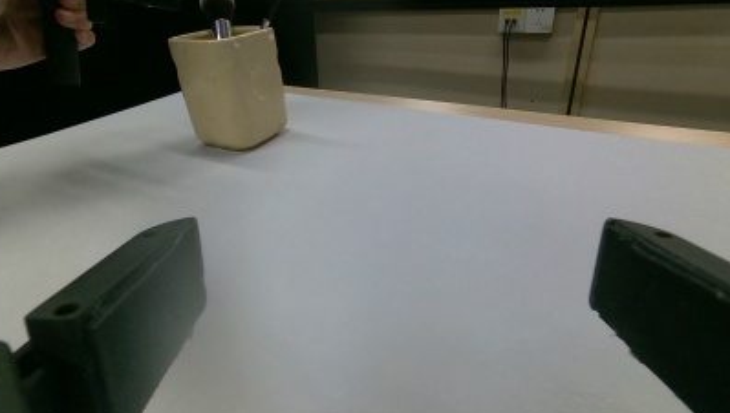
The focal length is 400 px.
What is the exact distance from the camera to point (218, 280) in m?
0.235

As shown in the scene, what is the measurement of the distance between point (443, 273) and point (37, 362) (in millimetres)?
196

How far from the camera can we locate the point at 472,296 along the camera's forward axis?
20.9cm

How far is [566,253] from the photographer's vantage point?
234 millimetres

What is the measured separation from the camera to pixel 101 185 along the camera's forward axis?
36.0 centimetres

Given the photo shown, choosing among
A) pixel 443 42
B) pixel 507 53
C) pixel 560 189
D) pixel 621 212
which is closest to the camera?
pixel 621 212

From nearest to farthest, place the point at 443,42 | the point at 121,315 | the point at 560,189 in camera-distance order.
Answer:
1. the point at 121,315
2. the point at 560,189
3. the point at 443,42

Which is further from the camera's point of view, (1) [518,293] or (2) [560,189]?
(2) [560,189]

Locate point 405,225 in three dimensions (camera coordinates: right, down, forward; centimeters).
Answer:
(2.7, 1.3, 27.1)

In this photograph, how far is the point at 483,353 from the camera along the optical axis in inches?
7.06

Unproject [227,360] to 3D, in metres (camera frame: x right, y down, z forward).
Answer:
(-0.065, 0.073, 0.186)

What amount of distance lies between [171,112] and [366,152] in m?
0.332

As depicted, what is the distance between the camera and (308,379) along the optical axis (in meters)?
0.175

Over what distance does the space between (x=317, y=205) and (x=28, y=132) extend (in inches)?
27.00

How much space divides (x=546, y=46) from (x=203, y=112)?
1283 millimetres

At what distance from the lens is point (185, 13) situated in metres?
0.894

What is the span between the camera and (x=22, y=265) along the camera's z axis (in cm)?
26.1

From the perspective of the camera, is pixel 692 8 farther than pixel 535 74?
No

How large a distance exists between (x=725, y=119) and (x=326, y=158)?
140.9 cm

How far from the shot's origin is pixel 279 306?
0.214 m

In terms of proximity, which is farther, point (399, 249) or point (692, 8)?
point (692, 8)

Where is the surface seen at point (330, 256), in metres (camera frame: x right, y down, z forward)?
(-0.022, 0.031, 0.248)

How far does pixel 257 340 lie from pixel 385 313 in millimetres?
65
